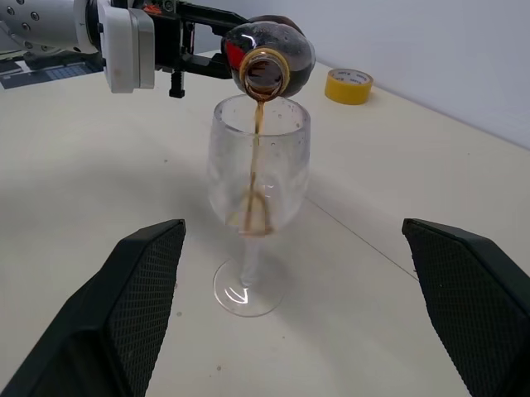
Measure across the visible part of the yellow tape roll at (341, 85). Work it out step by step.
Actual span ≈ 8.5 cm
Edge pixels: (326, 82), (369, 91)
Apparent span = √((369 - 326)² + (91 - 82)²) = 44 px
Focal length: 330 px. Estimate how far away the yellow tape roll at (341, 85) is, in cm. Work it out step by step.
Depth = focal length · actual span / apparent span = 330 · 8.5 / 44 = 63.8 cm
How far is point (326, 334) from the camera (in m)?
0.274
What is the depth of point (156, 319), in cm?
7.7
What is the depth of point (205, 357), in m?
0.251
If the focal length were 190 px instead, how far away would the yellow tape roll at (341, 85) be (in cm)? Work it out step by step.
Depth = focal length · actual span / apparent span = 190 · 8.5 / 44 = 36.7 cm
